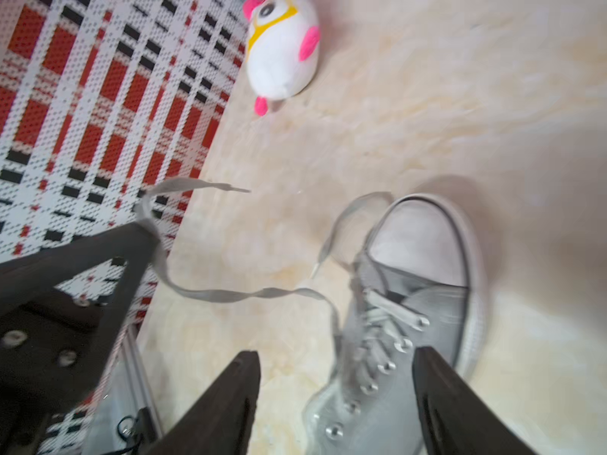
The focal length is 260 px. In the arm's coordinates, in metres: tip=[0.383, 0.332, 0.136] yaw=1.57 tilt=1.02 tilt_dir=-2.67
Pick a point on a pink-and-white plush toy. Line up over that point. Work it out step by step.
Pink-and-white plush toy: at (283, 33)
Where the gripper would land: (415, 357)
Error right in the picture: about -0.103 m
Error up in the picture: about 0.321 m
Picture right, in the arm's axes = (cos(yaw), sin(yaw)) = (cos(1.57), sin(1.57)) = (0.001, 1.000)
Picture up, in the arm's axes = (-sin(yaw), cos(yaw)) = (-1.000, 0.001)
Move = error right * picture right + error up * picture up = -0.103 * (0.001, 1.000) + 0.321 * (-1.000, 0.001) = (-0.321, -0.103) m
Target = tip + move = (0.383, 0.332) + (-0.321, -0.103) = (0.062, 0.229) m
Distance to move = sqrt((-0.321)^2 + (-0.103)^2) = 0.337 m
Lined up already (within 0.02 m)? 0.337 >= 0.02, so no
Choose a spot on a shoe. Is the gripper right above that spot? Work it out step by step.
Shoe: at (417, 273)
Where the gripper would land: (415, 357)
Error right in the picture: about 0.009 m
Error up in the picture: about 0.046 m
Picture right, in the arm's axes = (cos(yaw), sin(yaw)) = (cos(1.57), sin(1.57)) = (0.001, 1.000)
Picture up, in the arm's axes = (-sin(yaw), cos(yaw)) = (-1.000, 0.001)
Move = error right * picture right + error up * picture up = 0.009 * (0.001, 1.000) + 0.046 * (-1.000, 0.001) = (-0.046, 0.009) m
Target = tip + move = (0.383, 0.332) + (-0.046, 0.009) = (0.337, 0.341) m
Distance to move = sqrt((-0.046)^2 + 0.009^2) = 0.047 m
Lined up (within 0.02 m)? 0.047 >= 0.02, so no
